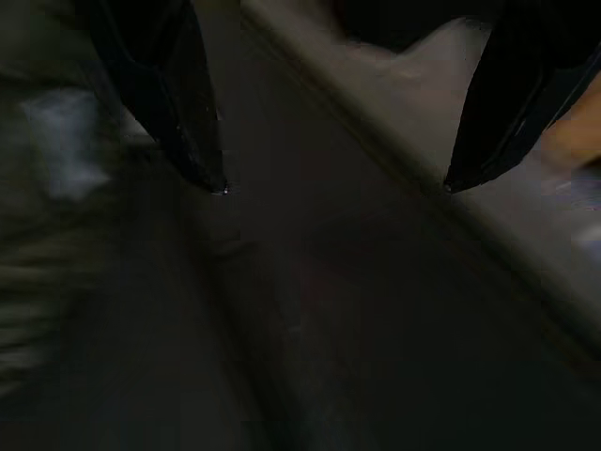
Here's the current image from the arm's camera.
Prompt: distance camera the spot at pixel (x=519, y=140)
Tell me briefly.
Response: About 7.9cm.

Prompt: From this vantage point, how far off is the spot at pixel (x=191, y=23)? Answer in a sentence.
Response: Its depth is about 7.4cm.

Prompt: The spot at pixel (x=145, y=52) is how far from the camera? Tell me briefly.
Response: Roughly 6.4cm.

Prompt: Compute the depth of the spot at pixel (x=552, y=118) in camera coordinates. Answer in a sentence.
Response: It's about 7.5cm away.

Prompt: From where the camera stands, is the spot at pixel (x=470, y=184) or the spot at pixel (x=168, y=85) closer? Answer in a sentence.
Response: The spot at pixel (x=168, y=85) sits closer.

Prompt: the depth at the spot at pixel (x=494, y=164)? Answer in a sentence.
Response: The depth is 8.6cm.

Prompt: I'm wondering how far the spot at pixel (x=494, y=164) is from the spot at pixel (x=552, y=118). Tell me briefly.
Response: 1.5cm

